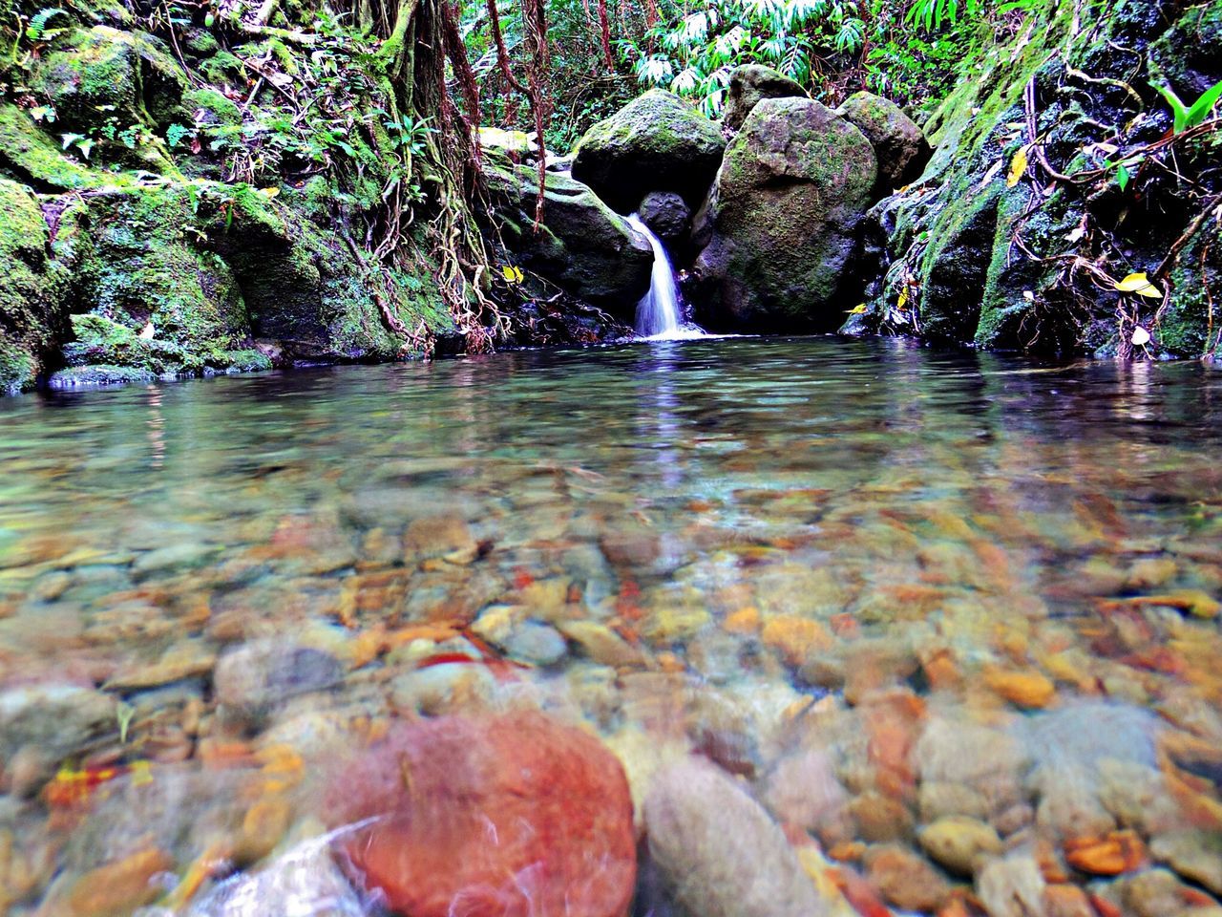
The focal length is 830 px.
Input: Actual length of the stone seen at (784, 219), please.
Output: about 3.2ft
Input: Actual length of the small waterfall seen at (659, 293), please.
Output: about 1.8ft
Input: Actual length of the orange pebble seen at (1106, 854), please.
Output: about 0.2ft
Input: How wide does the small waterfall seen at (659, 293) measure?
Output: about 0.6ft
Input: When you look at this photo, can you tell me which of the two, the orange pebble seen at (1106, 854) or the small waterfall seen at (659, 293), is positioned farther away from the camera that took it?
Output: the small waterfall
